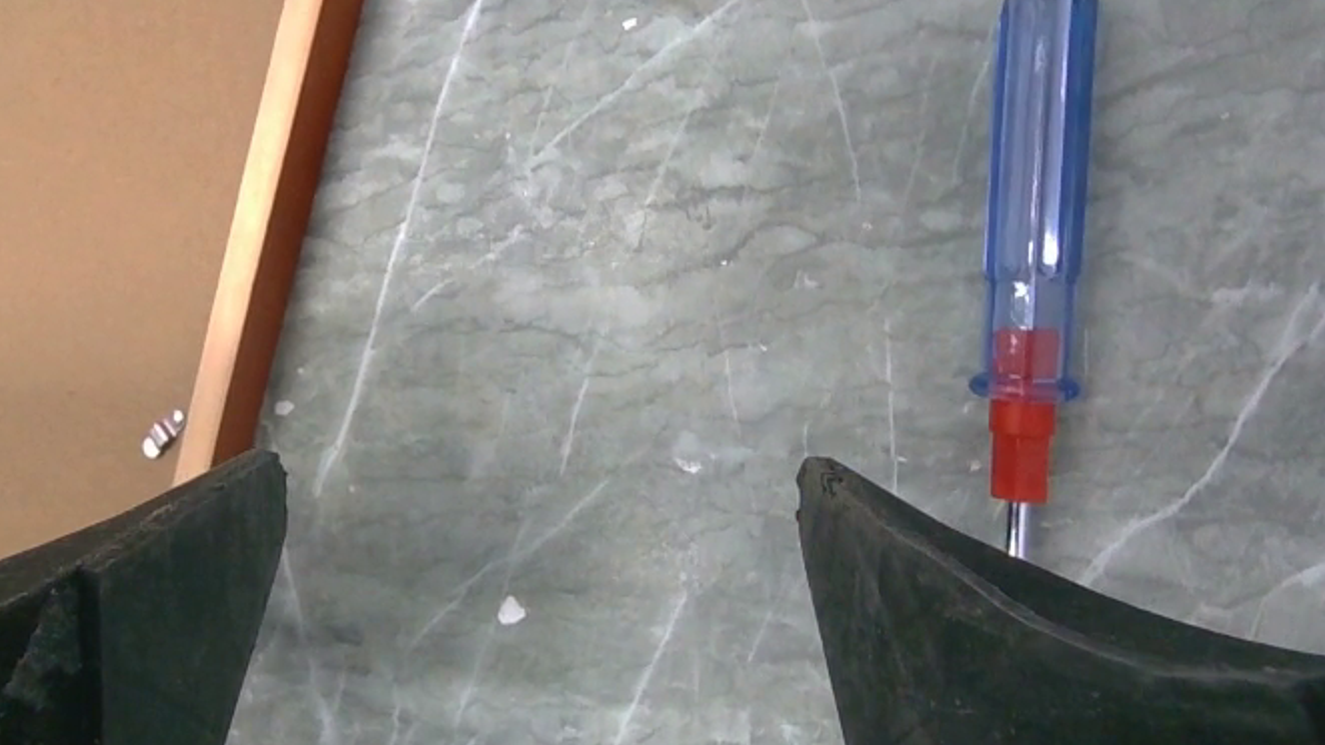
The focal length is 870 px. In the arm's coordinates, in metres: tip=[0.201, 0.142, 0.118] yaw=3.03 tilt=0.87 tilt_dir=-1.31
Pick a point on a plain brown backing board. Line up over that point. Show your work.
Plain brown backing board: at (5, 81)
Spot straight below the gripper: (705, 400)
Offset right in the image ≈ -0.277 m
Offset up in the image ≈ 0.114 m
Image right, in the arm's axes = (cos(yaw), sin(yaw)) = (cos(3.03), sin(3.03)) = (-0.994, 0.111)
Image up, in the arm's axes = (-sin(yaw), cos(yaw)) = (-0.111, -0.994)
Move = offset right × image right + offset up × image up = -0.277 × (-0.994, 0.111) + 0.114 × (-0.111, -0.994) = (0.263, -0.144) m
New position = tip + move = (0.201, 0.142) + (0.263, -0.144) = (0.464, -0.002) m
Distance to move = √(0.263² + (-0.144)²) = 0.300 m
Lined up before the move (within 0.02 m)? 0.300 ≥ 0.02, so no
